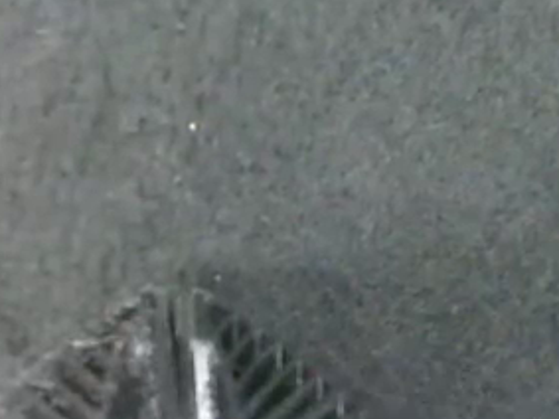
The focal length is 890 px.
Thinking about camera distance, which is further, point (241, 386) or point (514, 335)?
point (514, 335)

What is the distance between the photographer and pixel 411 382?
0.129m

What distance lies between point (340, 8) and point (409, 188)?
26 mm

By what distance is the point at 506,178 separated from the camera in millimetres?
123

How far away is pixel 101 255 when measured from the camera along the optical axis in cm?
12.1

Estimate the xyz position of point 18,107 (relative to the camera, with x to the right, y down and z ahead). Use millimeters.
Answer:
(-34, -13, 116)

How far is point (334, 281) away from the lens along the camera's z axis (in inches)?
4.90

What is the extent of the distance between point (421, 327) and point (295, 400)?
3.1 cm

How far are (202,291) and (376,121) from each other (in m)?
0.033

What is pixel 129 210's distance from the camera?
0.394 feet

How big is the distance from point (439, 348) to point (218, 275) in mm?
33

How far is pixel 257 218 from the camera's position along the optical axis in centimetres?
12.2

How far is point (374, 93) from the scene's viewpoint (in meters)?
0.119

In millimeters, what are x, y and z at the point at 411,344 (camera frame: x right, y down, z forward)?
(19, 19, 128)

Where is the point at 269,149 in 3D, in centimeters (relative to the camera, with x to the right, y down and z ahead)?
(-0.1, -0.8, 11.9)

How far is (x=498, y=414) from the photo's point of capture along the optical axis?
131 mm

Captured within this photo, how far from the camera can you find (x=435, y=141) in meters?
0.121

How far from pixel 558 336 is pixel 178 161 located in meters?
0.059

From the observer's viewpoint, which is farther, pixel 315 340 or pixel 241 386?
pixel 315 340
